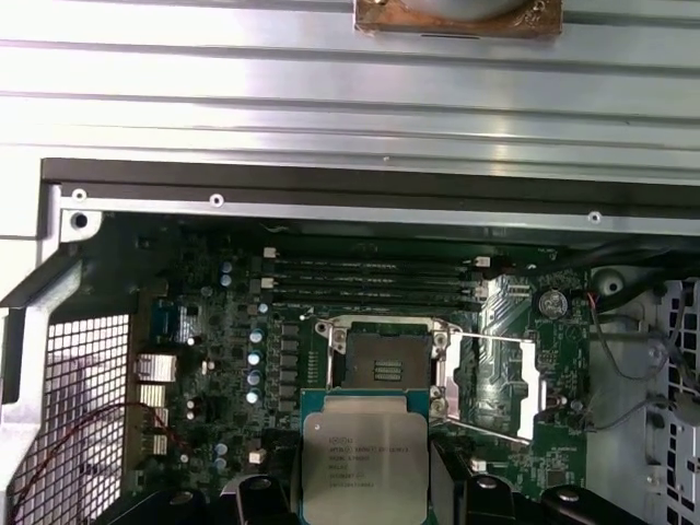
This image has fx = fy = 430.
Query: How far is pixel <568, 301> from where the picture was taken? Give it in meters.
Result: Looks like 0.305 m.
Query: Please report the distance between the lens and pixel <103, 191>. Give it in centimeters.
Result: Its depth is about 15.5 cm.
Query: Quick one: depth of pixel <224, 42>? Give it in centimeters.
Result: Looks like 32.7 cm.
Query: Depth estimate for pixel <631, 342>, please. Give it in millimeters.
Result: About 322 mm from the camera.
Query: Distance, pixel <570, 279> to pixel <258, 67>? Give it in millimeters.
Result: Looks like 279 mm.
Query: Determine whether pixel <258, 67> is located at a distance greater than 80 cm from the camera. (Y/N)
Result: N
